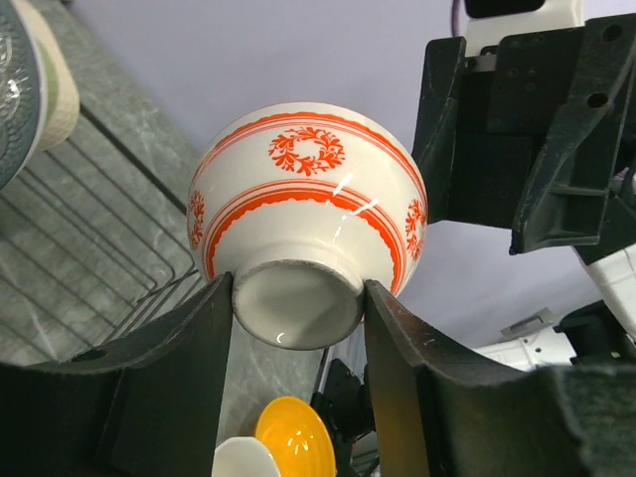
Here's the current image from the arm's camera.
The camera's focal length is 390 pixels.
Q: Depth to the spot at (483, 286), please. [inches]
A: Roughly 30.3 inches.
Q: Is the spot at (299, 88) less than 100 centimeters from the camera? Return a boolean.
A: True
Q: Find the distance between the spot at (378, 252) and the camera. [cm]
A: Roughly 14.9 centimeters.
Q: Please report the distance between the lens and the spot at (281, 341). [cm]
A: Roughly 14.7 centimeters.
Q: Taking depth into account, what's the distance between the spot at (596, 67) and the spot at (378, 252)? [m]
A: Roughly 0.129 meters.
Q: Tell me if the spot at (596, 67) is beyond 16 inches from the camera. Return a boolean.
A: False
